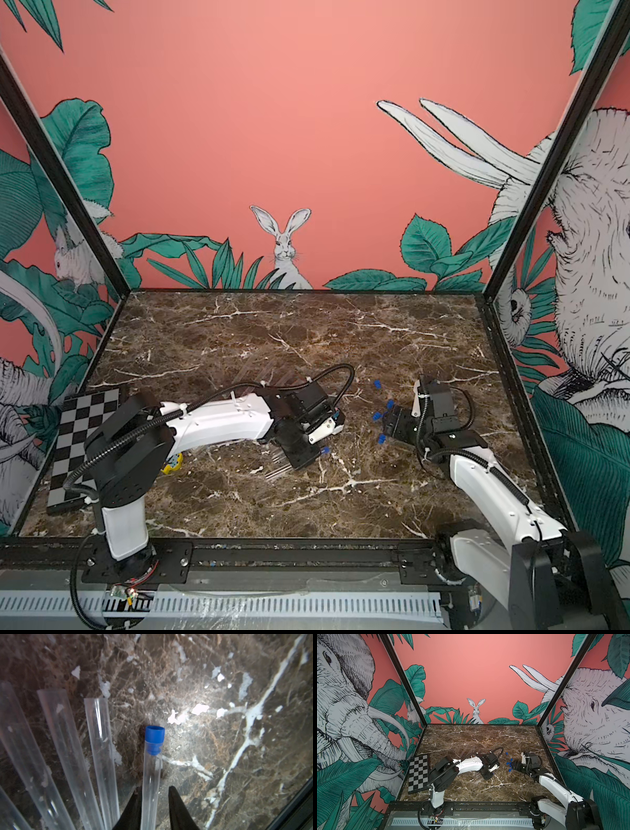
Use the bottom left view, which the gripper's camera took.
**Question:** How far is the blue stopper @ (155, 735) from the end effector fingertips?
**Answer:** Around 4.7 centimetres, I'd say.

